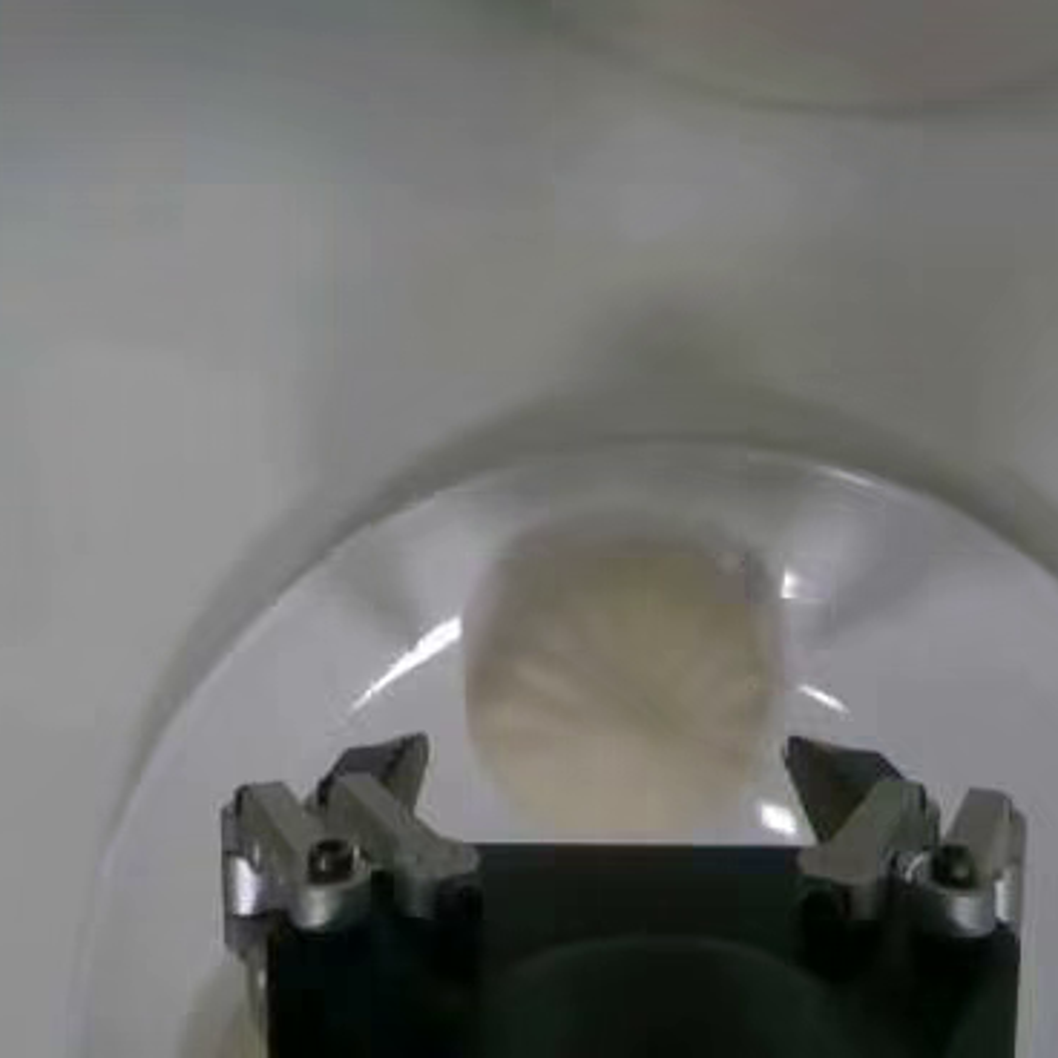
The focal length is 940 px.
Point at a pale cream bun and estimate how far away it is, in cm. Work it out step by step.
Location: (622, 668)
Edges: (467, 684), (771, 684)
Size in the image = 771 − 467 = 304 px
Physical size ≈ 8.5 cm
Depth = focal length × physical size ÷ size in the image = 940 × 8.5 ÷ 304 = 26.3 cm
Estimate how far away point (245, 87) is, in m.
0.289
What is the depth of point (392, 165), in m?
0.286
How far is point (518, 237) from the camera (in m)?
0.284
